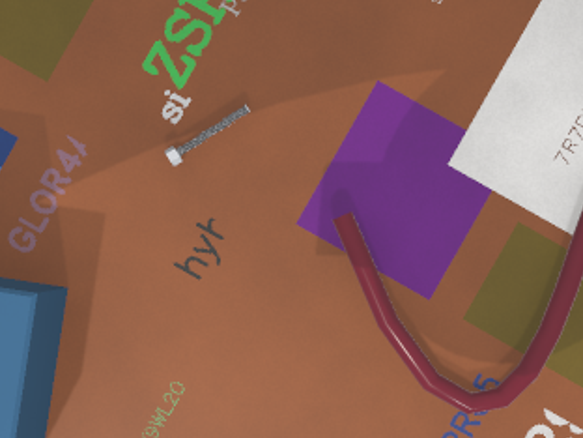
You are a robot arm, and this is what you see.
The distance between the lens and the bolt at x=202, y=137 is 28.1 centimetres.
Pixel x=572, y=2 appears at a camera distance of 28.8 centimetres.
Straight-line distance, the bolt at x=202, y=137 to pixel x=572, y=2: 11.5 centimetres.
